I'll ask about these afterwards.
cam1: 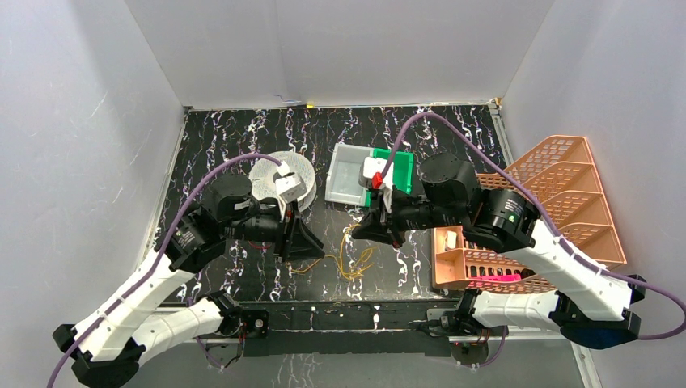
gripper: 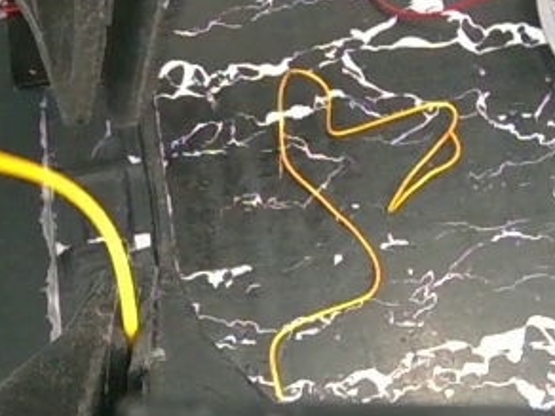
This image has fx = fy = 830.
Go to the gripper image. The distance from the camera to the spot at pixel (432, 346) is 49.1 cm.
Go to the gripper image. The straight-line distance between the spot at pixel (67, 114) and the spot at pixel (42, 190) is 32.0 cm.
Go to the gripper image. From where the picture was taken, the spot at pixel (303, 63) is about 53.9 cm away.
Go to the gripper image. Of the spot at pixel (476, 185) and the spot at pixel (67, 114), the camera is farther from the spot at pixel (476, 185).
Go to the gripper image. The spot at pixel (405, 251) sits 50.5 cm from the camera.
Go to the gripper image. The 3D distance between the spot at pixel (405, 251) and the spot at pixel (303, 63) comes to 13.8 cm.
